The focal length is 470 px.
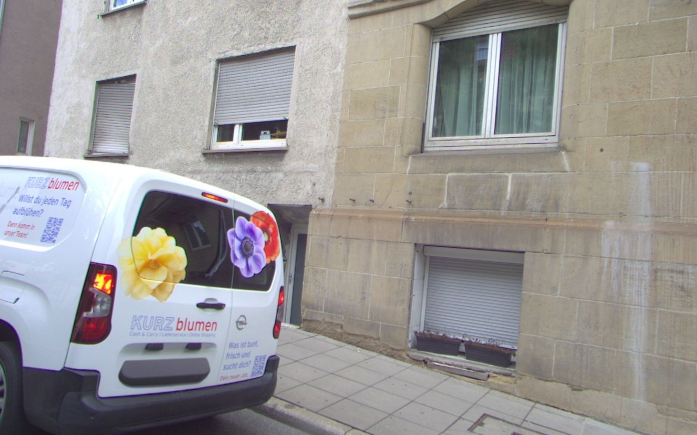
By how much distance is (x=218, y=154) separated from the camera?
850 centimetres

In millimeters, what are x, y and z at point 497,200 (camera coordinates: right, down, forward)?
(1848, -202, 5839)

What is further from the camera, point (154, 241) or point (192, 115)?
point (192, 115)

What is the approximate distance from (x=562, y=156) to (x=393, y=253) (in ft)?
7.80

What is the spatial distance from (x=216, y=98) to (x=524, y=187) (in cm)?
584

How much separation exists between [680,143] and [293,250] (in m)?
4.25

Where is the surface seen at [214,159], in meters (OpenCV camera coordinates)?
(-2.40, -0.99, 8.53)

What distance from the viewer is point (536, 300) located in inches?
213

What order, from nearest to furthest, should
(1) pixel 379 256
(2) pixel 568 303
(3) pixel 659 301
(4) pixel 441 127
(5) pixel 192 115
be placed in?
(3) pixel 659 301
(2) pixel 568 303
(1) pixel 379 256
(4) pixel 441 127
(5) pixel 192 115

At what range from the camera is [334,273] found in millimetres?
6869

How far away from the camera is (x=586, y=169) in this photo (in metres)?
5.36

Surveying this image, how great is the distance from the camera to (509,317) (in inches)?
234

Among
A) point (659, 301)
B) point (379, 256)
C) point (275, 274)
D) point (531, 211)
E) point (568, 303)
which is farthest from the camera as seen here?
point (379, 256)

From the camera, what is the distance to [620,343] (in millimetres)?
4935

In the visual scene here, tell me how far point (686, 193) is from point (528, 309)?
77.9 inches

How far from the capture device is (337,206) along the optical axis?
7.05 m

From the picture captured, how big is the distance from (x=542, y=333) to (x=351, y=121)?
3.88 meters

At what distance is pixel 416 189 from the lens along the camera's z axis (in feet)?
21.1

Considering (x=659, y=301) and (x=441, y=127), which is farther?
(x=441, y=127)

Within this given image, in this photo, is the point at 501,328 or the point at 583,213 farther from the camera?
the point at 501,328

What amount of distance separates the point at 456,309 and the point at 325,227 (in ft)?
7.22

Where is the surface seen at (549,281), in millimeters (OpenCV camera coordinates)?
(2304, 707, 5361)

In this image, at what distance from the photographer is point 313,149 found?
7.41 metres
